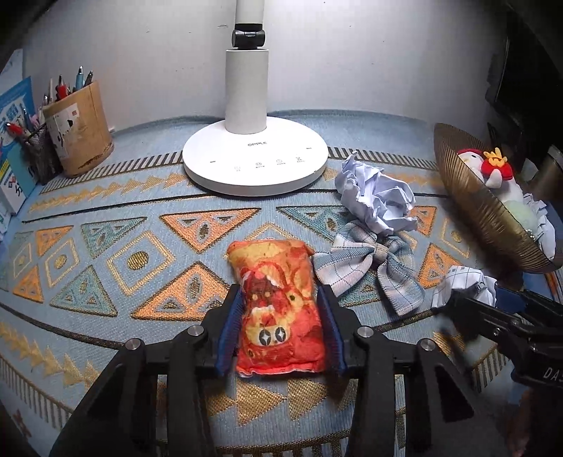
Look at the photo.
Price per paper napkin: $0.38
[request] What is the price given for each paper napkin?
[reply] $0.38
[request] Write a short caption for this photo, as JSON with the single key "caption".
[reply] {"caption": "A robot gripper around a red and orange packet on a patterned tablecloth"}
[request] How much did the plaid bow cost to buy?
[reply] Can't tell from the photo
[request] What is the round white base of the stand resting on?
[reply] The table with the patterned cloth
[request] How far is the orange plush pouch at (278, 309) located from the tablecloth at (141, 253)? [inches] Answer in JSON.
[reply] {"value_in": 4.4}
